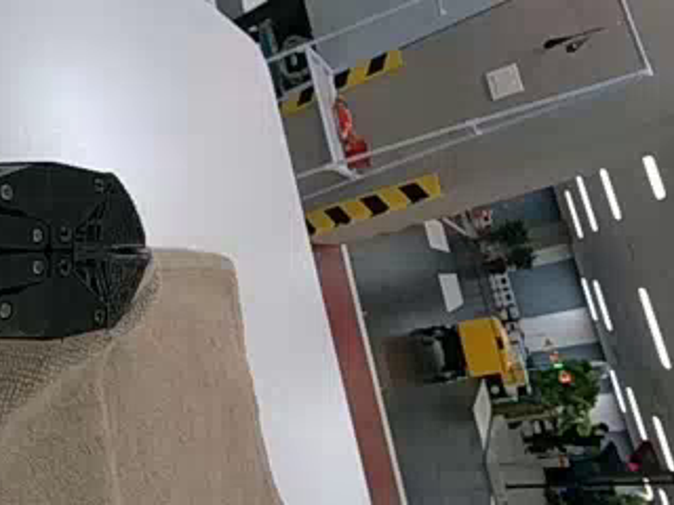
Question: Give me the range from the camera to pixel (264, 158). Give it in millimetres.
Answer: 488

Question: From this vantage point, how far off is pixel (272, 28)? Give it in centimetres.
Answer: 243.2

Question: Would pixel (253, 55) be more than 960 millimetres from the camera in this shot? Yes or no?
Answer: No.

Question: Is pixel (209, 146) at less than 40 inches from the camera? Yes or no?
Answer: Yes.

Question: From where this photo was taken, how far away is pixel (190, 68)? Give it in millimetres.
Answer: 403

